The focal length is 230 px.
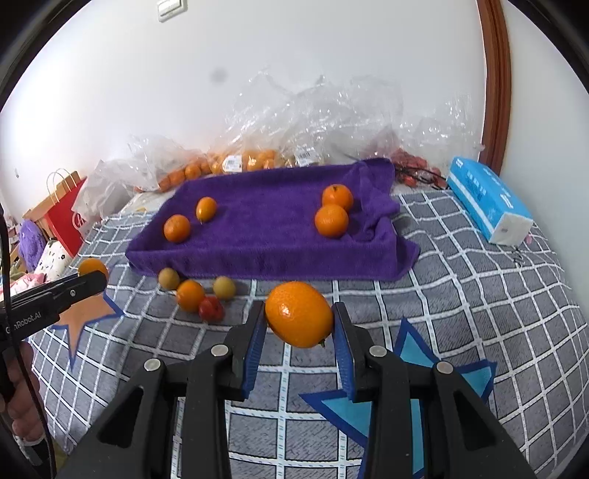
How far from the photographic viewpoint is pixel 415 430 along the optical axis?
111mm

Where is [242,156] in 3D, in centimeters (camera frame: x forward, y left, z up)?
(43.8, 12.0, 19.9)

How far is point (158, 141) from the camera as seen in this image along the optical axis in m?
0.38

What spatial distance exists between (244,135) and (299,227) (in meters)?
0.29

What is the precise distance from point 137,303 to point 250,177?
274 mm

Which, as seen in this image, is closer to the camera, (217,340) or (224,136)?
(217,340)

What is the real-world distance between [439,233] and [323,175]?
209 millimetres

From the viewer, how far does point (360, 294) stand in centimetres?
21.0

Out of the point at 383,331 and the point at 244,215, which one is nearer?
the point at 383,331

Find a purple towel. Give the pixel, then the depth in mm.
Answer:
[265,235], 288 mm

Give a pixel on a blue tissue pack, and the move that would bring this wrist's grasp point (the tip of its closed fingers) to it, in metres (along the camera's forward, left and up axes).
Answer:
(489,200), offset (0.090, -0.255, 0.104)

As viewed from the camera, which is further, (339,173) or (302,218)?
(339,173)

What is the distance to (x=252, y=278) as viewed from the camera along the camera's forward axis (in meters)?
0.24

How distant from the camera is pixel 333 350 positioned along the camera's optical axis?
0.565ft

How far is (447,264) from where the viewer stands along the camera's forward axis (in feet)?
0.68

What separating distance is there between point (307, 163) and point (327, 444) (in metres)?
0.42

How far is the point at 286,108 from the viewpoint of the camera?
0.41 metres

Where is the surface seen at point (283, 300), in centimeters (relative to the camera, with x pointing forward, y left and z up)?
(10.6, 0.7, -2.3)

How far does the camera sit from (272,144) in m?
0.44
